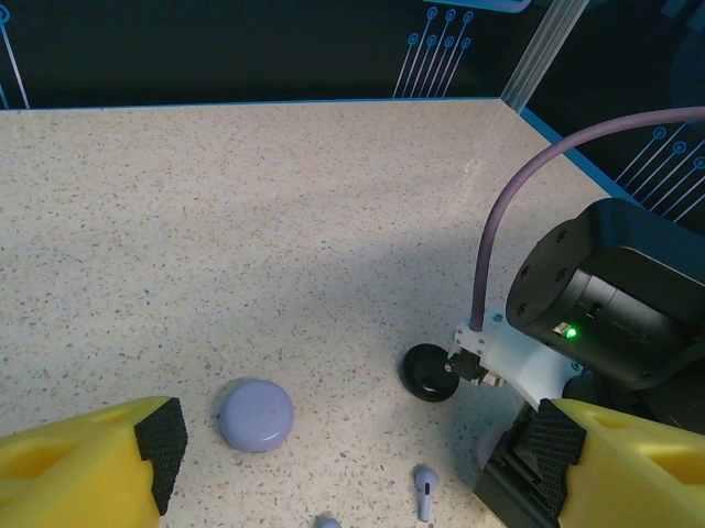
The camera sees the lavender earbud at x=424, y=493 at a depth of 29.0 cm.
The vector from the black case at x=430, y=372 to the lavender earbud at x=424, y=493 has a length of 9.0 cm.
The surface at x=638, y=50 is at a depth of 65.5 cm.
